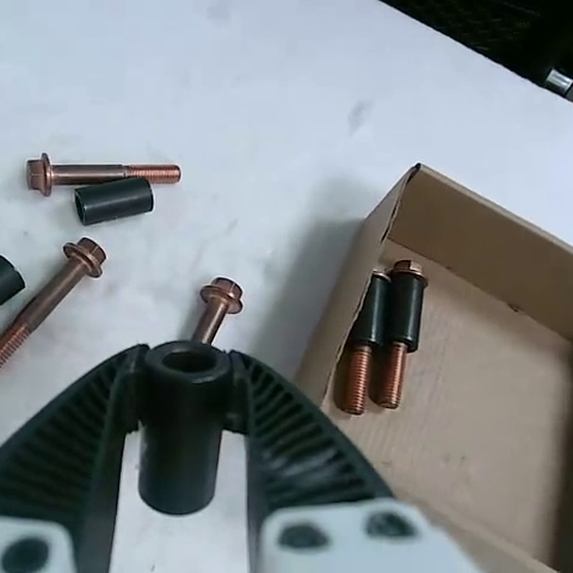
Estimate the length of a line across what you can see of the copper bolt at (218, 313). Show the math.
Actual span ≈ 2.8 cm
Opposite edges: (214, 336), (225, 277)
Apparent span = √((225 - 214)² + (336 - 277)²) = 60 px
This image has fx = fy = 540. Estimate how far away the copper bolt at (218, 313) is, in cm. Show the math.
Distance = focal length × actual span / apparent span = 540 × 2.8 / 60 = 25.2 cm
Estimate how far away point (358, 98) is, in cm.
35.1
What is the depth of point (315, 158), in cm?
31.7
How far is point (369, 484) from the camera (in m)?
0.086
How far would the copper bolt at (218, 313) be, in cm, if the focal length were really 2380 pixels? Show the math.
Distance = focal length × actual span / apparent span = 2380 × 2.8 / 60 = 111.1 cm
